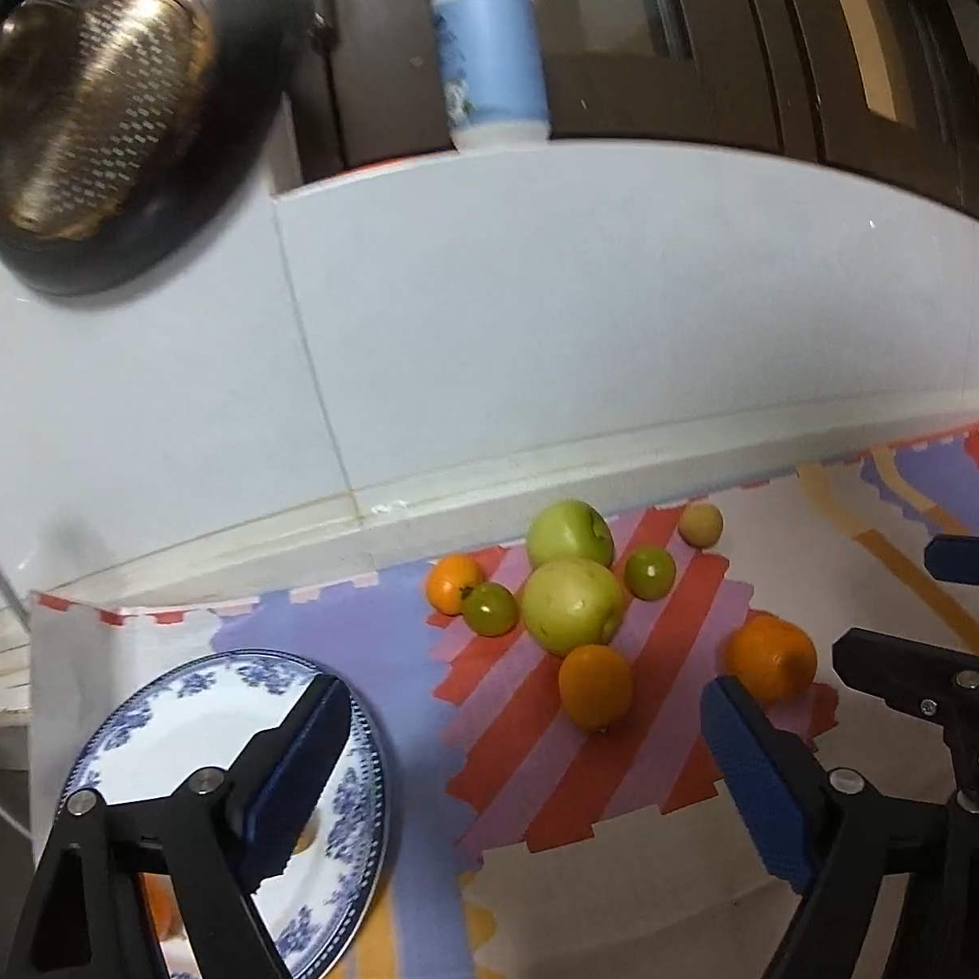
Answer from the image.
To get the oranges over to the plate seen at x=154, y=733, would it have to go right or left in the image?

left

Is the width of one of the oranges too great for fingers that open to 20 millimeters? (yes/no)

yes

